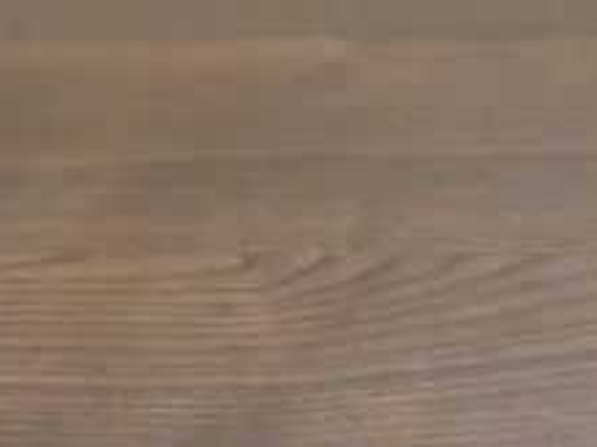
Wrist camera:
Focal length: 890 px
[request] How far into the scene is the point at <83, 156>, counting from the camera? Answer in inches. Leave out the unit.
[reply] 19.4
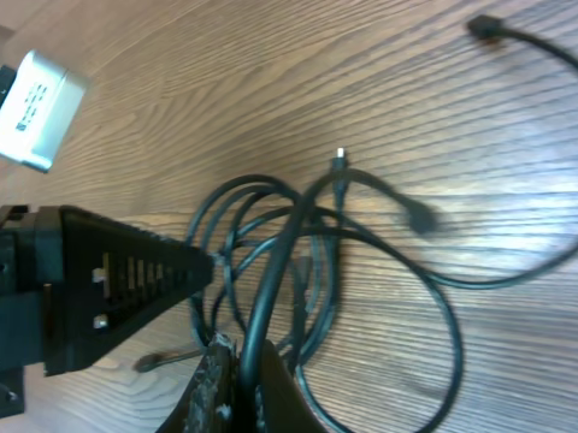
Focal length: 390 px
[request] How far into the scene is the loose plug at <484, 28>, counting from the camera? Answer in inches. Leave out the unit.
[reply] 9.5
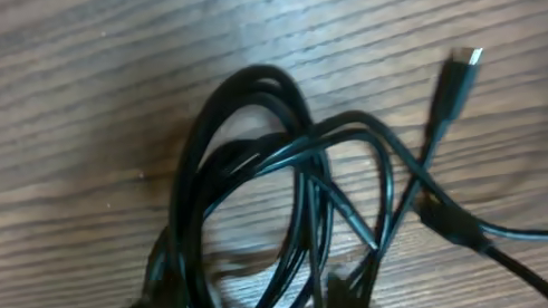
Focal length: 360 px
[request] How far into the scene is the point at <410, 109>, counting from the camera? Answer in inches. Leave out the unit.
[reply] 6.6
